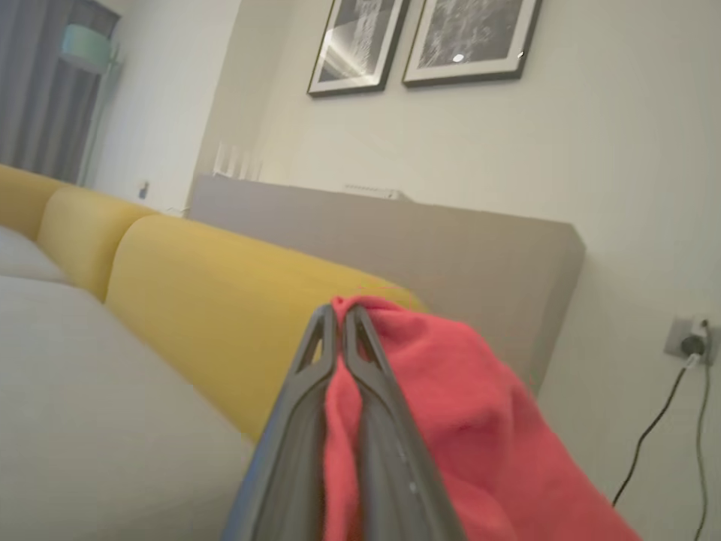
* **3D distance between pixel (362,114) and pixel (101,508):** 145.7 centimetres
* **3D distance between pixel (677,343) and pixel (574,145):** 55.3 centimetres
* **3D distance between pixel (494,231) and pixel (271,346):** 54.3 centimetres
